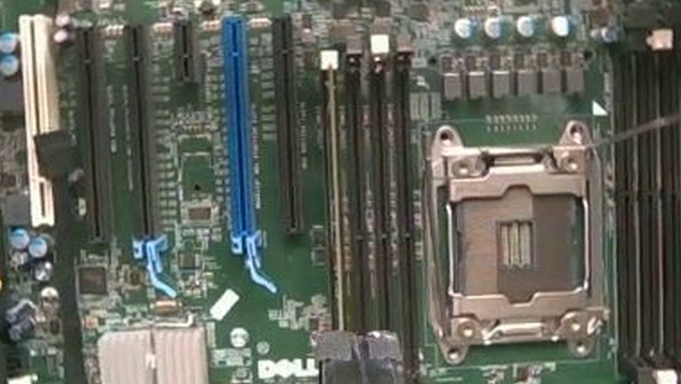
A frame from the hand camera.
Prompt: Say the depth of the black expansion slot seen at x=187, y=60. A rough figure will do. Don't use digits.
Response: Three hundred millimetres

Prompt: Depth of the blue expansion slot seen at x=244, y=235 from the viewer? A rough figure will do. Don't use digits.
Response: Three hundred millimetres

